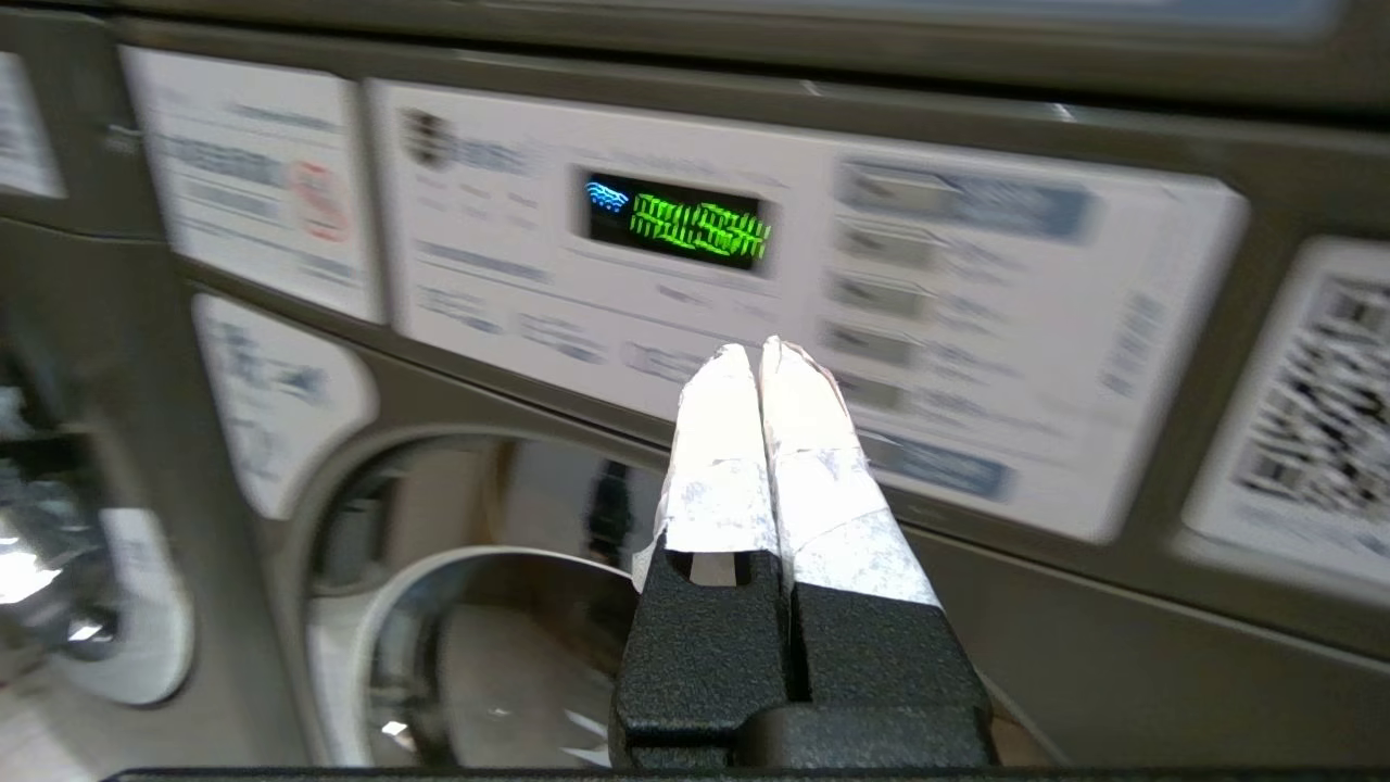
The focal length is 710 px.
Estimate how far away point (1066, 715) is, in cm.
24.0
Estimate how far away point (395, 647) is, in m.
0.492
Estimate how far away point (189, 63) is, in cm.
33.6
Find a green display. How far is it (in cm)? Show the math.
Location: (680, 223)
Edge pixels: (670, 255), (682, 186)
Size in the image = sqrt((682 - 670)**2 + (255 - 186)**2) = 70 px
Physical size ~ 2.4 cm
Depth = focal length * physical size / size in the image = 710 * 2.4 / 70 = 24.3 cm
